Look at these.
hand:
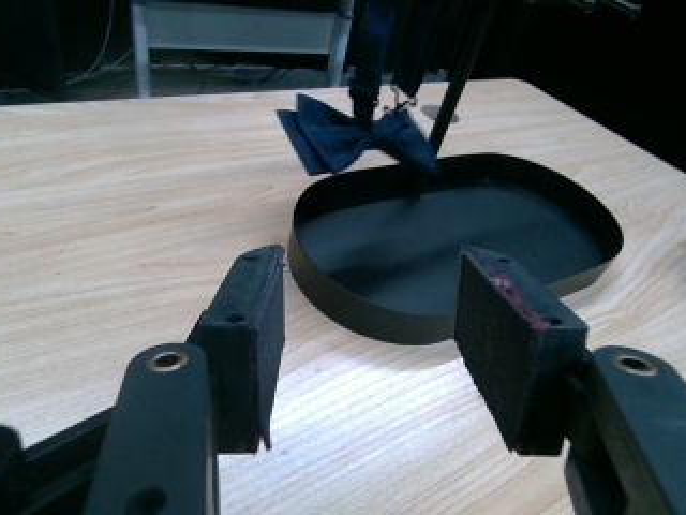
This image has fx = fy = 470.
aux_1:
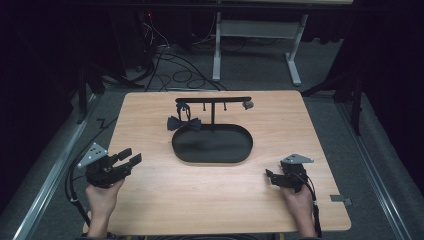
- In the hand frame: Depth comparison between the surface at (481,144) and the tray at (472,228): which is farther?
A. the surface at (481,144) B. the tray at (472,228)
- A
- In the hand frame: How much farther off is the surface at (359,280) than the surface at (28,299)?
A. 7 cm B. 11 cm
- A
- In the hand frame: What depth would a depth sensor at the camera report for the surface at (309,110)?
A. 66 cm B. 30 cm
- B
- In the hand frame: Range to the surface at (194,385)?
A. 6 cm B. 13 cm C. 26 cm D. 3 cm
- A
